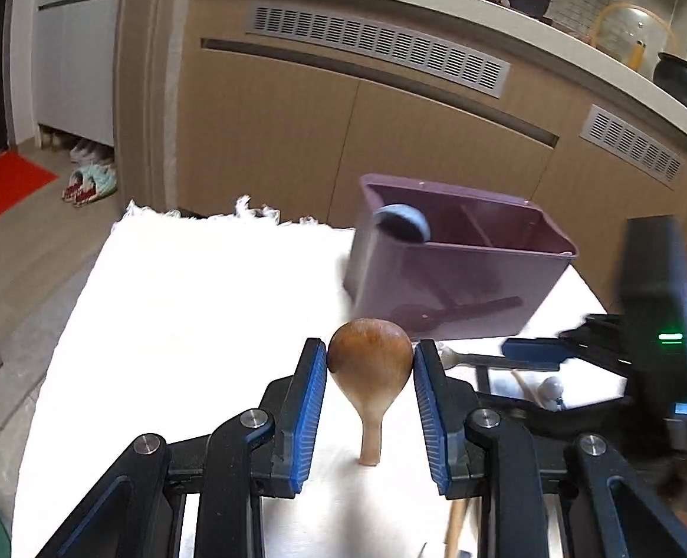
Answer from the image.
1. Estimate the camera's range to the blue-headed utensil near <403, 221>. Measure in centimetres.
21.9 cm.
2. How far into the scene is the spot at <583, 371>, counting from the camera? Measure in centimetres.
30.8 cm.
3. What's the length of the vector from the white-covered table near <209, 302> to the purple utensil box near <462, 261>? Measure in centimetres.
20.4 cm.
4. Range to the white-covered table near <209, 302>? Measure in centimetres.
29.0 cm.
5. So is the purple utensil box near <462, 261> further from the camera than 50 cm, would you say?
Nope.
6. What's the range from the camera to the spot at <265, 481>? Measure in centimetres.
6.6 cm.
